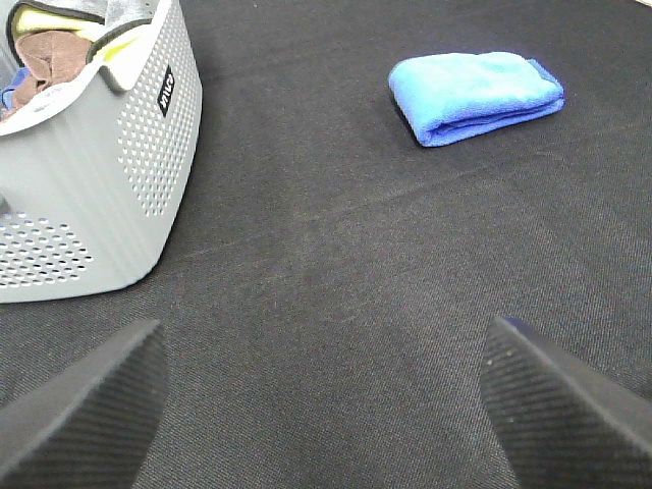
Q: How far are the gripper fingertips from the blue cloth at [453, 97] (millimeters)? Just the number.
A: 439
